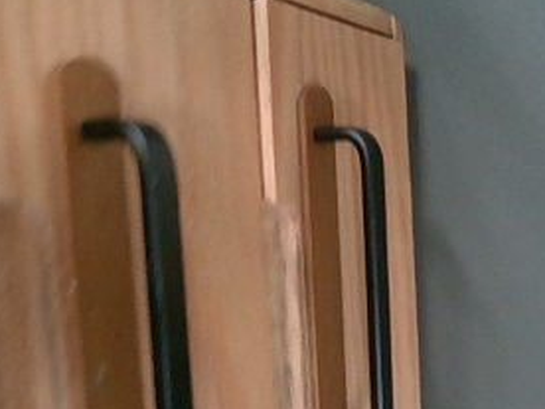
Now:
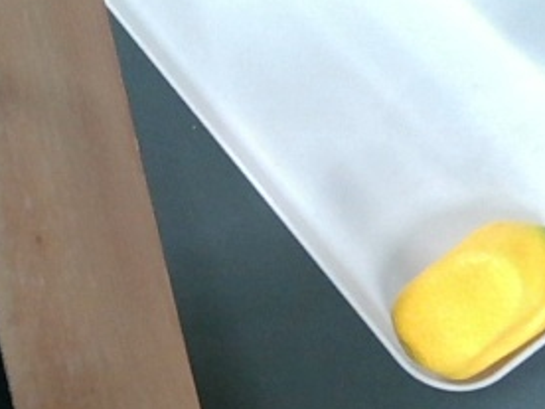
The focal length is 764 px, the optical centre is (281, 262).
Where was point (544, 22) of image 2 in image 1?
out of view
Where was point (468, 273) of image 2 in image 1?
out of view
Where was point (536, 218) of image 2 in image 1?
out of view
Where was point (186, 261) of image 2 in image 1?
out of view
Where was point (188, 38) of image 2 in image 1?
out of view
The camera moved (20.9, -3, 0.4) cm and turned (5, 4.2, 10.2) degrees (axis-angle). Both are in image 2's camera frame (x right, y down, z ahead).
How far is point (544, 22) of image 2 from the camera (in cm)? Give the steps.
Match in image 1: out of view, so can't triangulate
Estimated depth ≈ 32.3 cm
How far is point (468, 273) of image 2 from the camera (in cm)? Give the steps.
Match in image 1: out of view, so can't triangulate
Estimated depth ≈ 31.2 cm
